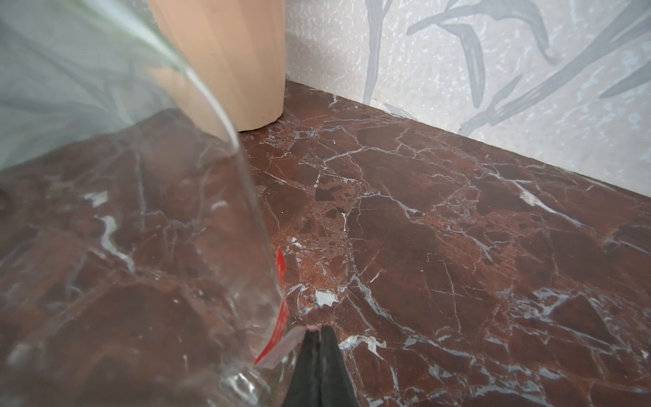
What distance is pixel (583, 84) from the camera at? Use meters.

Its depth is about 0.306 meters.

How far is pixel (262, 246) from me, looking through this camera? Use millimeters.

I'd say 250 millimeters.

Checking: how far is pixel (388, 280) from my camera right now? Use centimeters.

Looks like 22.4 centimeters.

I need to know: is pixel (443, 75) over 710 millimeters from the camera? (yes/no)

No

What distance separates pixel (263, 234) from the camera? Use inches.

10.3 inches from the camera.

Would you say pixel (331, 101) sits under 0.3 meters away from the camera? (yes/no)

No

